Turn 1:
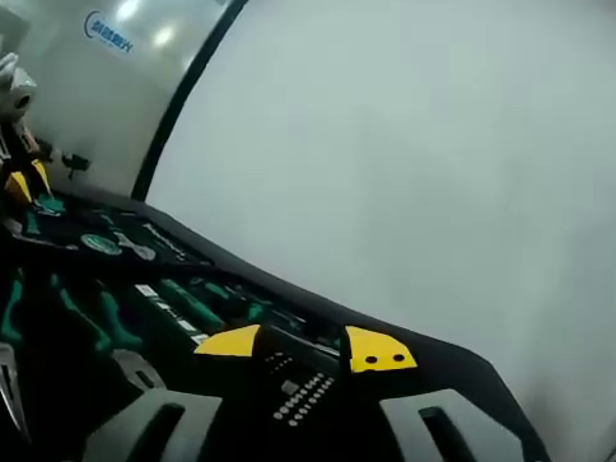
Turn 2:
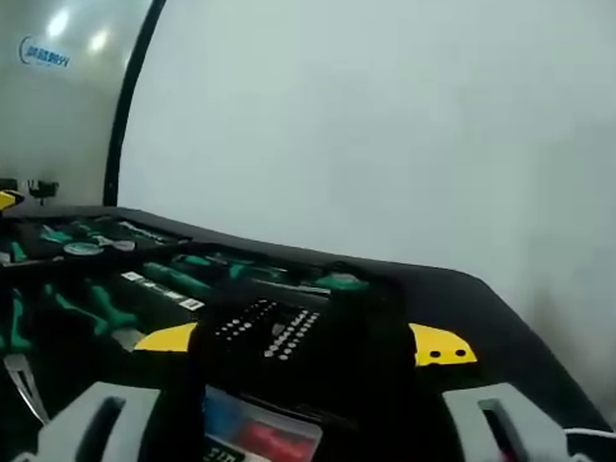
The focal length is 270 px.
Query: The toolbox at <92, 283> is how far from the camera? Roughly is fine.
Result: About 180 millimetres
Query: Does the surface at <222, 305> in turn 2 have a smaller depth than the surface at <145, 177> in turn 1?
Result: Yes
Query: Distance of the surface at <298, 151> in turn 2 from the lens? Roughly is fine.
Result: About 618 millimetres
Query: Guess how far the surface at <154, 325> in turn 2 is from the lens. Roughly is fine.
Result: About 153 millimetres
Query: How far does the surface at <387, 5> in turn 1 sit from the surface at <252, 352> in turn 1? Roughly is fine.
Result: About 986 millimetres
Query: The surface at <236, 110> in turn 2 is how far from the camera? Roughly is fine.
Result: About 666 millimetres
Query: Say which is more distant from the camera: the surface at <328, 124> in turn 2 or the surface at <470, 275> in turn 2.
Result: The surface at <328, 124> in turn 2
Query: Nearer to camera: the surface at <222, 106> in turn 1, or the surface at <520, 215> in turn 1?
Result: The surface at <520, 215> in turn 1
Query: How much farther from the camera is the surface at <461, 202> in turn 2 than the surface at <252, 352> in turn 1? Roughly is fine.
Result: 419 millimetres
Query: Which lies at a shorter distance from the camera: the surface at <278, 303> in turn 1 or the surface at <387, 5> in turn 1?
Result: The surface at <278, 303> in turn 1
